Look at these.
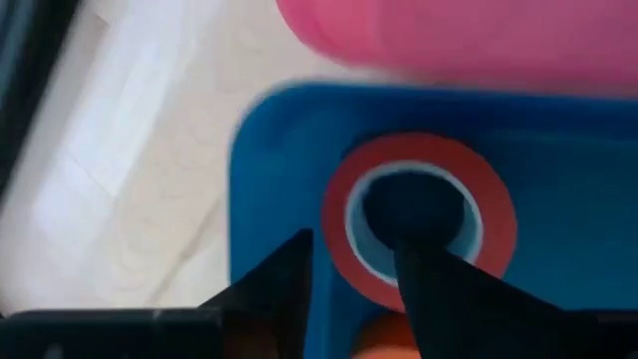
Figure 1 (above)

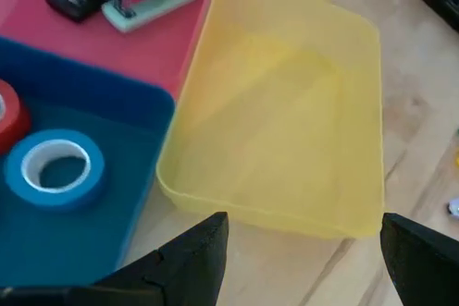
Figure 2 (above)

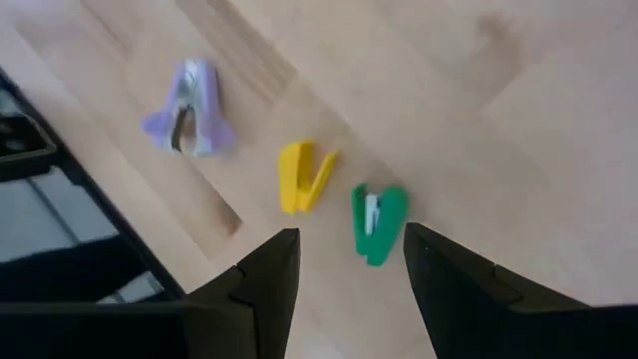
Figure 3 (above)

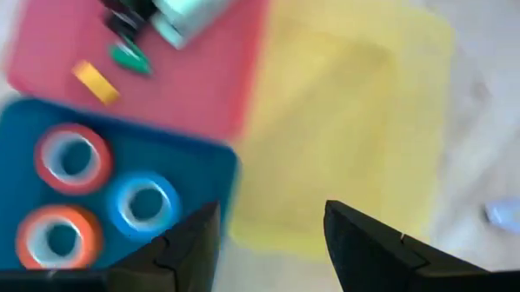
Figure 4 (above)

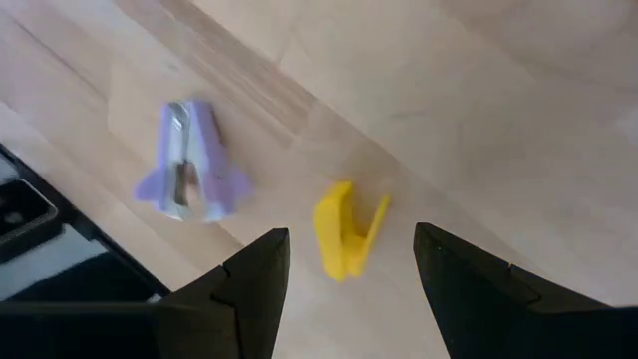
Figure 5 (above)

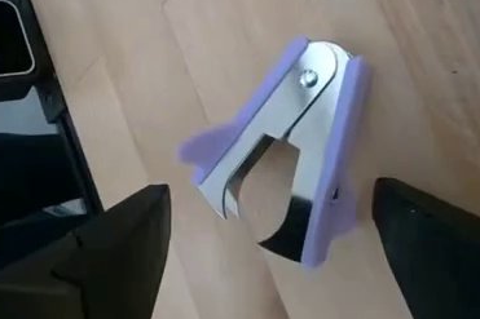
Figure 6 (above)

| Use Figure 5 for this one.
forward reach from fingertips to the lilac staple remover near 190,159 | 4cm. |
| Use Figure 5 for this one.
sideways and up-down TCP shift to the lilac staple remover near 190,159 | Left: 7cm; up: 2cm. |
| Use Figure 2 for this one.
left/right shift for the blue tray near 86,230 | Left: 16cm. |
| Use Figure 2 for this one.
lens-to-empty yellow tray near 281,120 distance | 34cm. |
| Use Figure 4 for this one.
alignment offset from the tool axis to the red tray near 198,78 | Left: 6cm; up: 3cm. |
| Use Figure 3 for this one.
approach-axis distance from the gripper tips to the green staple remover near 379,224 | 4cm. |
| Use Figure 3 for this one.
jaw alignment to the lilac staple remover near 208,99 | Left: 7cm; up: 4cm. |
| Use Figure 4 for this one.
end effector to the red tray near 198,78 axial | 21cm. |
